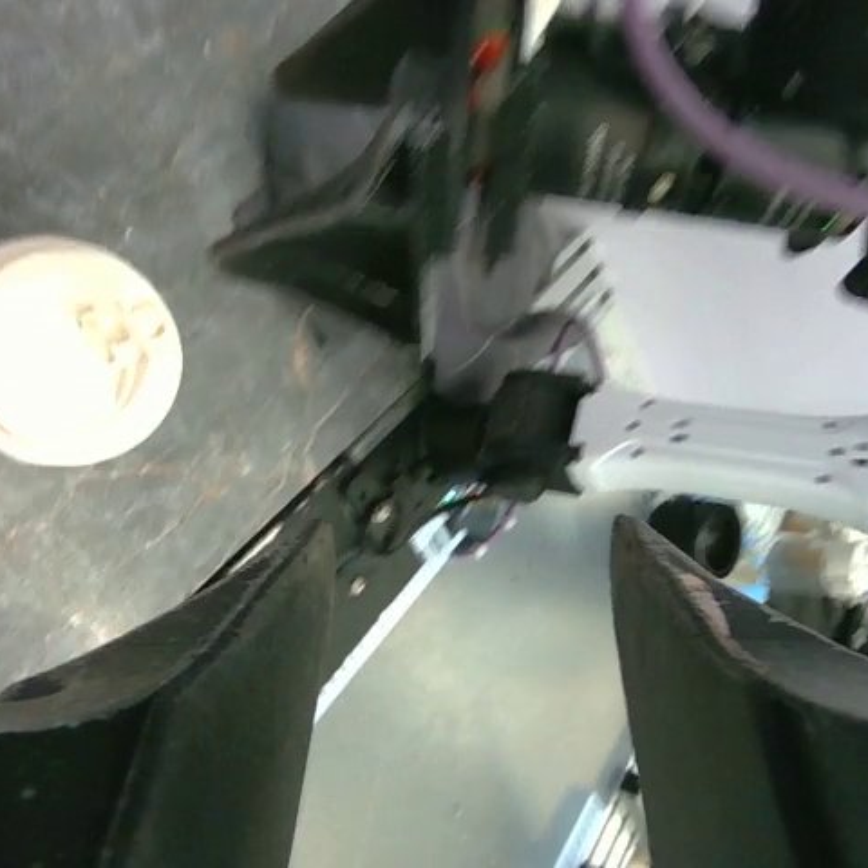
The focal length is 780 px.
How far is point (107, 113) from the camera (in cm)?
43.3
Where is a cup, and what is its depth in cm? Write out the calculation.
Location: (47, 349)
Edge pixels: (3, 455), (101, 247)
Span in the image = √((101 − 3)² + (455 − 247)²) = 230 px
Actual span ≈ 8.9 cm
Depth = focal length × actual span / span in the image = 780 × 8.9 / 230 = 30.2 cm
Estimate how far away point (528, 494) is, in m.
0.539
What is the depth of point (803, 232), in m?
0.240
